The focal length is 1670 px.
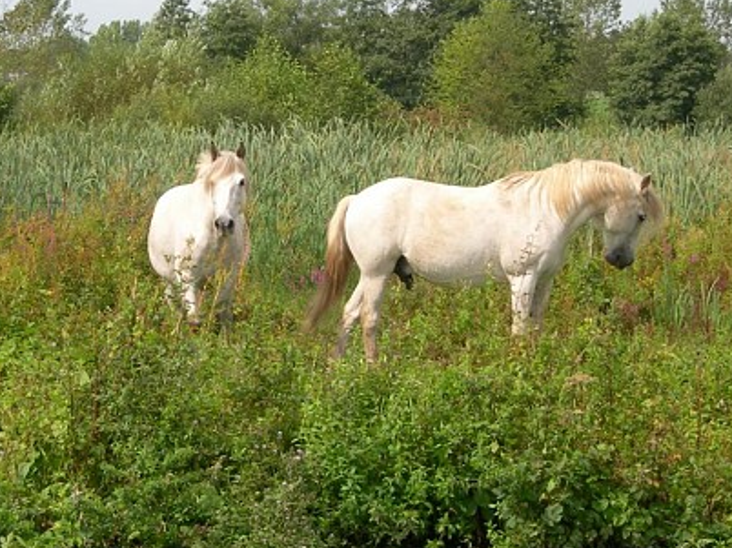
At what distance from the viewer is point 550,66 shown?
169 ft

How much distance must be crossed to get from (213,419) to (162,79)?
101ft

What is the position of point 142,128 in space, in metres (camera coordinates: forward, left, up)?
(25.30, 3.40, 2.22)

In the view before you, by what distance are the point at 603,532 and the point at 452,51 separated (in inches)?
1712

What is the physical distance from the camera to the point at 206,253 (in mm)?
12596

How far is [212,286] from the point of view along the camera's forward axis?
1289 cm

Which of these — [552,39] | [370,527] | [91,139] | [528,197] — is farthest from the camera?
[552,39]

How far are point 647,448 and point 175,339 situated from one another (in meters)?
2.69

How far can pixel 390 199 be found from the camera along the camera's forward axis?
41.9 ft

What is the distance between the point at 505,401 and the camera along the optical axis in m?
9.10

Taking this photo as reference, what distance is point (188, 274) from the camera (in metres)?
12.4

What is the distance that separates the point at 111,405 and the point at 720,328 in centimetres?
609

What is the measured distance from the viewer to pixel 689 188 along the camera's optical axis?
17.0 meters

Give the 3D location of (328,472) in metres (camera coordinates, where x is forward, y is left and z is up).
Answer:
(8.68, 0.19, -1.03)

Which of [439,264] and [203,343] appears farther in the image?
[439,264]

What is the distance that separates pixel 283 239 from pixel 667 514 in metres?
7.70

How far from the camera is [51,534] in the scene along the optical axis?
835cm

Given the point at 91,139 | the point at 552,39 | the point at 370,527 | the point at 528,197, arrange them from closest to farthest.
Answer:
1. the point at 370,527
2. the point at 528,197
3. the point at 91,139
4. the point at 552,39

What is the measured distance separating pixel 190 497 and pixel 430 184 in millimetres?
4983

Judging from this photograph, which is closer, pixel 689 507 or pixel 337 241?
pixel 689 507

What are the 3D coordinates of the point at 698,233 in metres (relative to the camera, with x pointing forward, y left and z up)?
(15.48, -3.05, 0.37)

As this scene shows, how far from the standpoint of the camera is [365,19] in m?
77.4

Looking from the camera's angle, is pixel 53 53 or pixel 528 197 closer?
pixel 528 197
